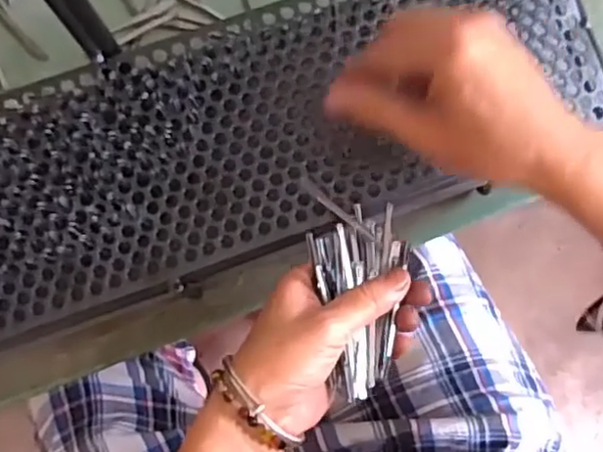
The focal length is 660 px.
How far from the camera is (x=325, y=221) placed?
40.1 centimetres

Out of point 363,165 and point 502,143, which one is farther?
point 363,165

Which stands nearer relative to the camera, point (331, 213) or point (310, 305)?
point (310, 305)

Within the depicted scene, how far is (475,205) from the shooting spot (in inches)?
18.82

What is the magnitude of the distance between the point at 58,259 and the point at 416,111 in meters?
0.228

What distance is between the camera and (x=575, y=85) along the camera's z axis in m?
0.417

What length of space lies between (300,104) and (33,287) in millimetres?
194

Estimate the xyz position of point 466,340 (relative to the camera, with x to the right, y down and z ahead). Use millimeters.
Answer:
(133, 93, 509)

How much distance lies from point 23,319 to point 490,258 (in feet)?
2.553

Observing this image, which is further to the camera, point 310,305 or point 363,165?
point 363,165

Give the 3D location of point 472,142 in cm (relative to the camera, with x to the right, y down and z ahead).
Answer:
(8.4, -4.0, 31.9)

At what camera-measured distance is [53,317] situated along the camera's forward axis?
0.401m

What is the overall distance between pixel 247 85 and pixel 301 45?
0.139 feet

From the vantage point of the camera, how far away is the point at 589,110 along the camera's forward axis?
0.414m

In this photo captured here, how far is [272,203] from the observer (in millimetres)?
405

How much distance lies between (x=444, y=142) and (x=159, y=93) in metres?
0.184

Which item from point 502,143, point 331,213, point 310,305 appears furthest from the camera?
point 331,213

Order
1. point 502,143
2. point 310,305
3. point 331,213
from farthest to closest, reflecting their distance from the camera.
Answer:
1. point 331,213
2. point 310,305
3. point 502,143

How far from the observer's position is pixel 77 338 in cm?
46.2

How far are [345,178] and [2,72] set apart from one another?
0.275m

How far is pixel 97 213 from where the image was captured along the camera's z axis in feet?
1.336

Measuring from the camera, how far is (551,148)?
30.9cm

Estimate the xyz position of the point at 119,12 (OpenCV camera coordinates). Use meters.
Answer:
(-0.132, -0.156, 0.519)
